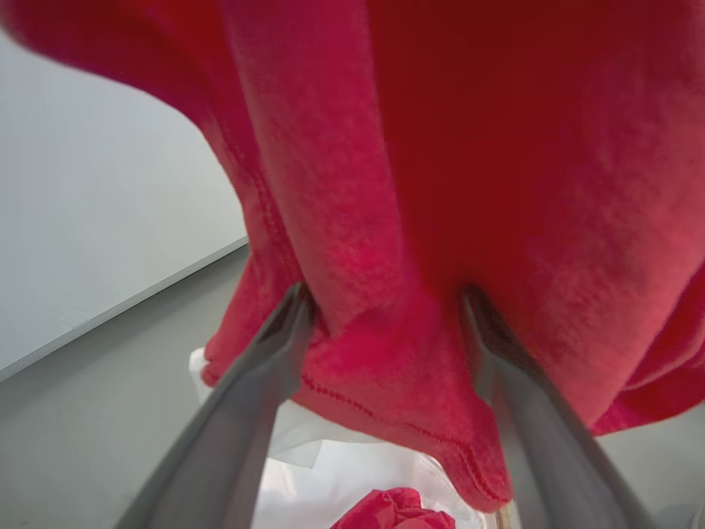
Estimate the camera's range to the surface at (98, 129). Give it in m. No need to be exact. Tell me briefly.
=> The surface at (98, 129) sits 0.42 m from the camera.
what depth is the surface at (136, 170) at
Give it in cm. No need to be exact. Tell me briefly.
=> Seen from the camera, the surface at (136, 170) lies at a depth of 48 cm.
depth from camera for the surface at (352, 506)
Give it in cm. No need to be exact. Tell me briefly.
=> The surface at (352, 506) lies at roughly 40 cm from the camera.
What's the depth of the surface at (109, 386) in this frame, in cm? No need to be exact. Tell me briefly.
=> Seen from the camera, the surface at (109, 386) lies at a depth of 55 cm.
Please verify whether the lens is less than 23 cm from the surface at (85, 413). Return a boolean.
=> false
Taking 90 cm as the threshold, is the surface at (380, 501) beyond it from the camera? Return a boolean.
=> false
